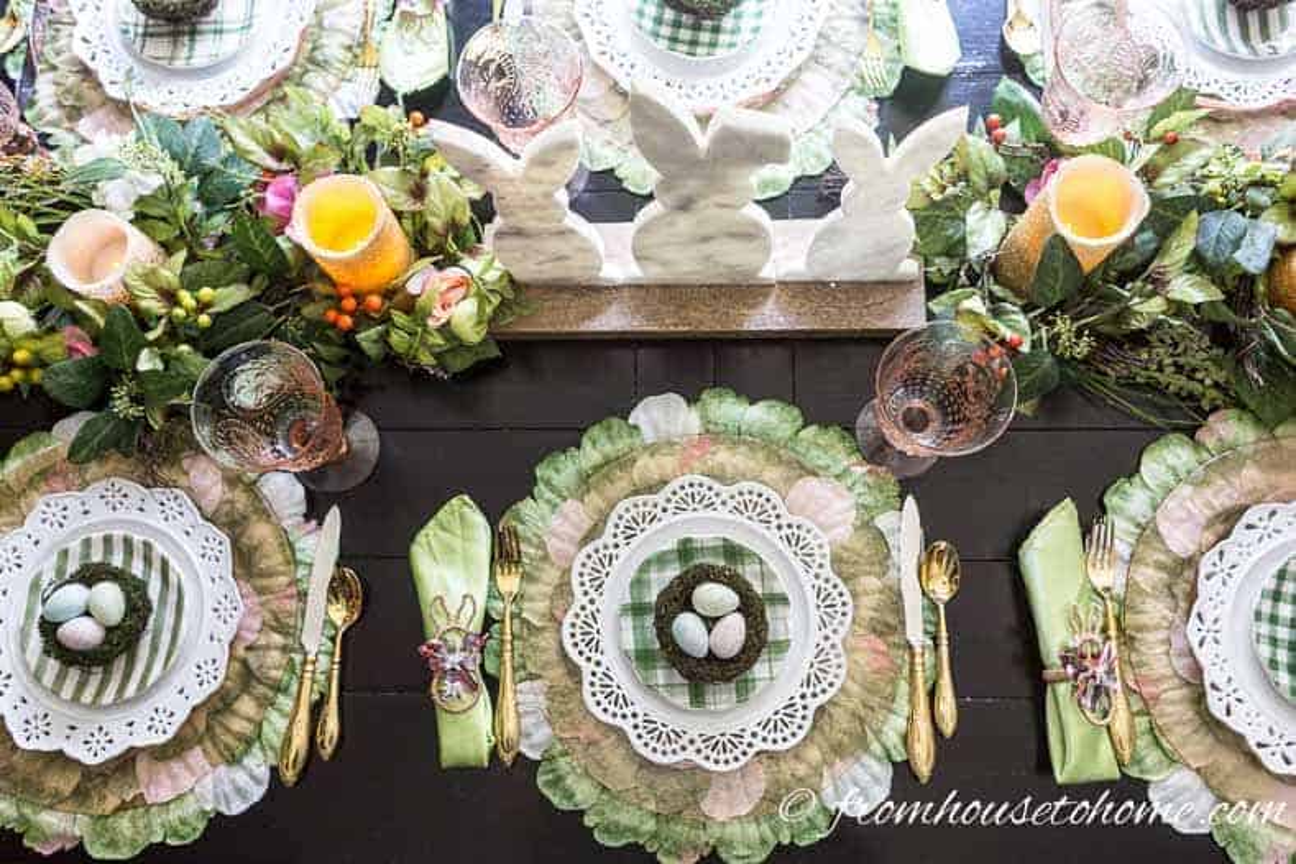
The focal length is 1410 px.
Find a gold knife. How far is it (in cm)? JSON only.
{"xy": [917, 644], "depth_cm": 119.6}
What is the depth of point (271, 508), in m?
1.259
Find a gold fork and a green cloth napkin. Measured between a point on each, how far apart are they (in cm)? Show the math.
Gold fork: pixel (1104, 588), depth ≈ 120.6 cm
Green cloth napkin: pixel (1053, 633), depth ≈ 119.6 cm
Difference in the image plane ≈ 5.9 cm
Depth difference = 120.6 - 119.6 = 1.0 cm
Straight-line distance = sqrt(difference in the image plane^2 + depth difference^2) = sqrt(5.9^2 + 1.0^2) = 6.0 cm
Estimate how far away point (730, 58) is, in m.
1.314
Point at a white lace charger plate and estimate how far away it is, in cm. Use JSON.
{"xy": [805, 623], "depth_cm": 119.7}
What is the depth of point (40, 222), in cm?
130.1
